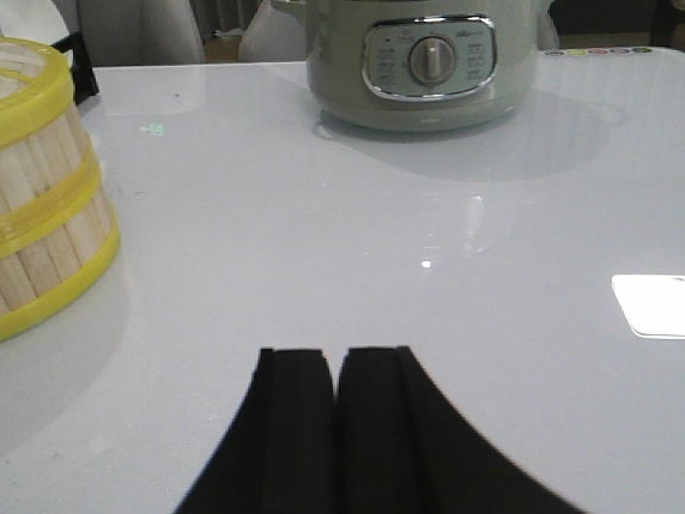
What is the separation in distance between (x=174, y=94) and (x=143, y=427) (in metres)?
0.54

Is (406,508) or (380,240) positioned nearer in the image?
(406,508)

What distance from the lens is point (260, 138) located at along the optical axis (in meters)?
0.61

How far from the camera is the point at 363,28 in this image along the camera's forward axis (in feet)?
1.71

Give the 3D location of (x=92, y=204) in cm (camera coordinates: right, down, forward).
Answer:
(-17.5, -3.7, 41.0)

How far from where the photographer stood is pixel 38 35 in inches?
27.23

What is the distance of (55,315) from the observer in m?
0.39

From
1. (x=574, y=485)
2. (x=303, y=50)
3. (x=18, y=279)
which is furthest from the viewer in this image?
(x=303, y=50)

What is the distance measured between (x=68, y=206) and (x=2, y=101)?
76 mm

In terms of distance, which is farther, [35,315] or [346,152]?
[346,152]

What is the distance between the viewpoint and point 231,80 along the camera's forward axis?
2.535 feet

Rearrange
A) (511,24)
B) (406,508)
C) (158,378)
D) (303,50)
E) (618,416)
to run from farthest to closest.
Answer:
(303,50)
(511,24)
(158,378)
(618,416)
(406,508)

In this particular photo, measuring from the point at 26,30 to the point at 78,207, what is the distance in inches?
16.63

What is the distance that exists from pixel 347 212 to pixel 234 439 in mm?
389

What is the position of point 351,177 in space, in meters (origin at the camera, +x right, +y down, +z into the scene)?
(0.008, -0.071, 0.527)

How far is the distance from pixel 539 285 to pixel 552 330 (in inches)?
1.62

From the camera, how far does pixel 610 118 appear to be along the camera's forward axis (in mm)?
606

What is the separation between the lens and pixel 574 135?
575 mm

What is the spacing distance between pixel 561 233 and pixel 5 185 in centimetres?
36.6

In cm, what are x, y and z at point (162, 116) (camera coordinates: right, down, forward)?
(-21.0, -16.4, 68.0)

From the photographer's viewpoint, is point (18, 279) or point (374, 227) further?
point (374, 227)

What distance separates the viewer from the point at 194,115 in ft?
2.22

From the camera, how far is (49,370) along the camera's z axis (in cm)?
34.6
